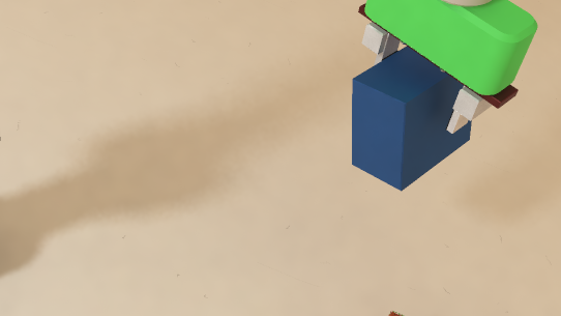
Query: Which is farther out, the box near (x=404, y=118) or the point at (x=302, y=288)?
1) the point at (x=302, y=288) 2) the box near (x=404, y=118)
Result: 1) the point at (x=302, y=288)
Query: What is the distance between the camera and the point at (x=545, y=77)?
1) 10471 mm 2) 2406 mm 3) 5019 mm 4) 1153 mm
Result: 4) 1153 mm
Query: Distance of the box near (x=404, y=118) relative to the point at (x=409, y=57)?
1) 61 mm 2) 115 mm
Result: 1) 61 mm
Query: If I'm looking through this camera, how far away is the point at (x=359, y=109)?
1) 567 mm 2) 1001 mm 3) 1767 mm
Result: 1) 567 mm
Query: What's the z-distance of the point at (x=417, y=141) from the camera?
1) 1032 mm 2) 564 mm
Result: 2) 564 mm
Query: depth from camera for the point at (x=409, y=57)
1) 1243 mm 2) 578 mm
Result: 2) 578 mm
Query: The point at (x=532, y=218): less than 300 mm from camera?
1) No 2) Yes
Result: 1) No
